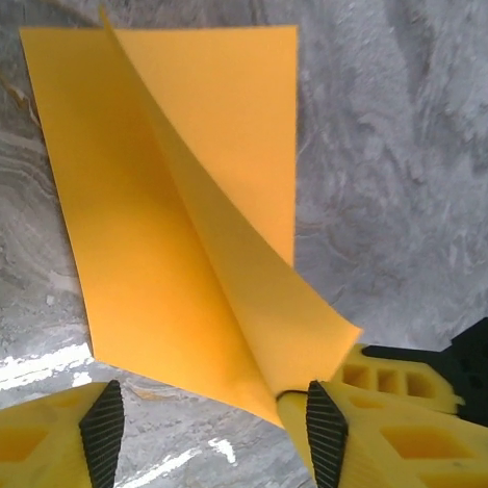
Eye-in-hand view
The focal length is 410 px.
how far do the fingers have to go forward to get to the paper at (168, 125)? Roughly 0.060m
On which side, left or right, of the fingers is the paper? Left
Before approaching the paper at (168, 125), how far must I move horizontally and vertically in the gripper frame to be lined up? Left 0.015m, up 0.052m
